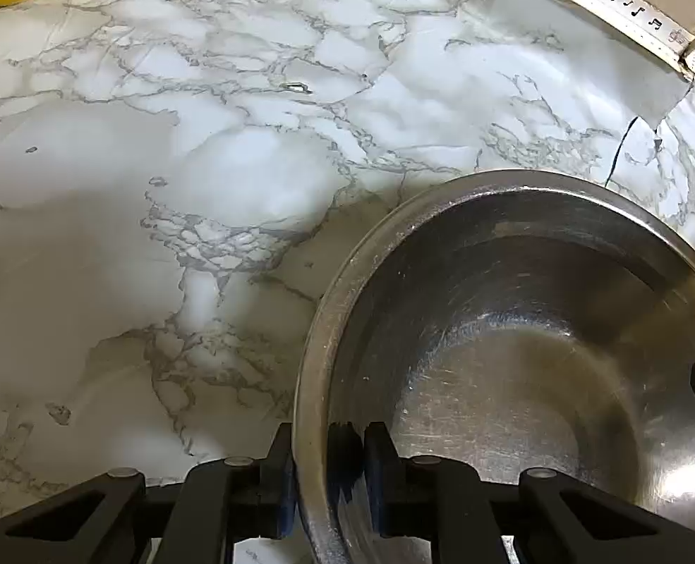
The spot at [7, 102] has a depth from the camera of 22.5 cm.
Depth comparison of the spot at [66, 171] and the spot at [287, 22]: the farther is the spot at [287, 22].
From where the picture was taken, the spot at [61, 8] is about 26.7 cm away.
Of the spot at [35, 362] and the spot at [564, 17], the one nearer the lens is the spot at [35, 362].
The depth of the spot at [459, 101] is 27.4 cm.
